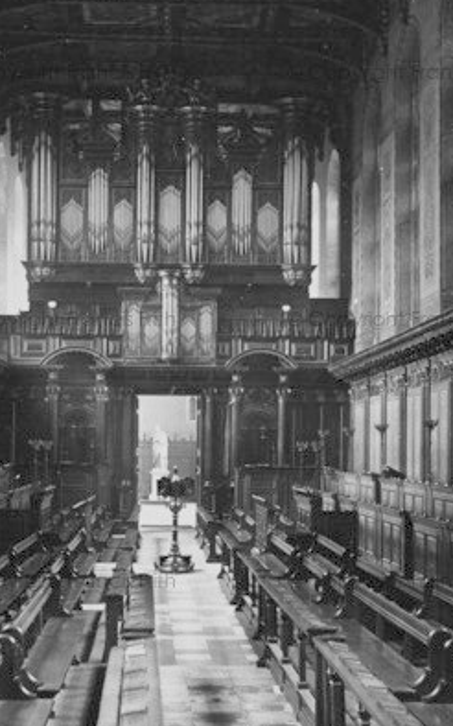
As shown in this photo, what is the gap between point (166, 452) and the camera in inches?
1492

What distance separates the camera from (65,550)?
1364 cm

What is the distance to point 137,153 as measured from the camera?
29107mm

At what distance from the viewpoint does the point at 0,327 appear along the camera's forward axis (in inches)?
1087

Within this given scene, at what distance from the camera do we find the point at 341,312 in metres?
28.8

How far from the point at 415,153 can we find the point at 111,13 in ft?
23.3

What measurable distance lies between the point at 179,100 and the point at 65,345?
6.03 metres

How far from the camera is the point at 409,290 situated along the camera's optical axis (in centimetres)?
2333

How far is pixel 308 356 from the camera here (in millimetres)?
27562

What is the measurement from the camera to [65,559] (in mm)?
13152

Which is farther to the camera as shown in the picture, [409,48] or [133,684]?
[409,48]

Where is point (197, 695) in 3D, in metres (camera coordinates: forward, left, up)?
(10.08, 0.21, -2.51)

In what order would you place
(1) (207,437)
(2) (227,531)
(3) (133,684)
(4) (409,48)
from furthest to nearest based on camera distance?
1. (1) (207,437)
2. (4) (409,48)
3. (2) (227,531)
4. (3) (133,684)

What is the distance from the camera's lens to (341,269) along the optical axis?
2957 cm

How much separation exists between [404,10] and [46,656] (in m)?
16.5

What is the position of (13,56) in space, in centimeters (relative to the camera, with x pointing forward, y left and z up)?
(2795, 452, 652)

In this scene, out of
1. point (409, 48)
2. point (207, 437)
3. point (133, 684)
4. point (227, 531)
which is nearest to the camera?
point (133, 684)

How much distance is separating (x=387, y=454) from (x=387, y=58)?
24.2 ft

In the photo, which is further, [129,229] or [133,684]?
[129,229]

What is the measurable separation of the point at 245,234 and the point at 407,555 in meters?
17.0

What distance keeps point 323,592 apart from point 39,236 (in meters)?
19.7

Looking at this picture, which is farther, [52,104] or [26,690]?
[52,104]

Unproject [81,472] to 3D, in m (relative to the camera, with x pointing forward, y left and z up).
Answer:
(26.40, 2.87, -2.18)
